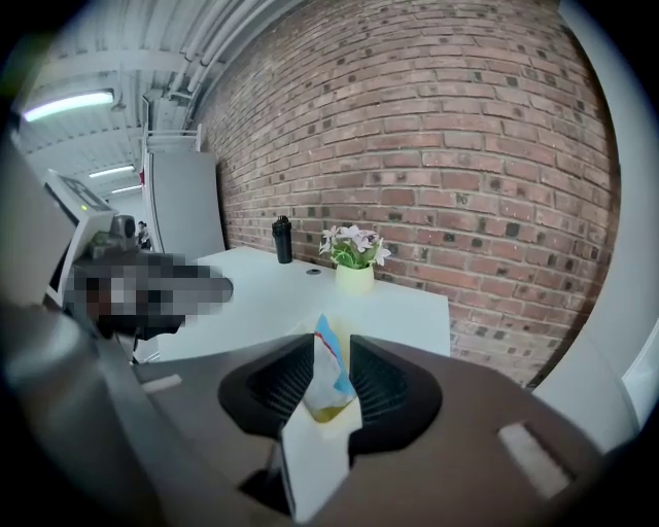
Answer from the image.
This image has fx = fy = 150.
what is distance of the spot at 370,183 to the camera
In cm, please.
47.2 cm or so.
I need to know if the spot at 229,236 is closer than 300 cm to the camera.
yep
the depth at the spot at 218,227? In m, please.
Looks like 1.103 m.
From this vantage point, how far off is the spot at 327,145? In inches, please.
That's 19.9 in.
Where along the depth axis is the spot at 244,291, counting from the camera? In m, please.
About 0.466 m.
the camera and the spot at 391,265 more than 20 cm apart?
yep
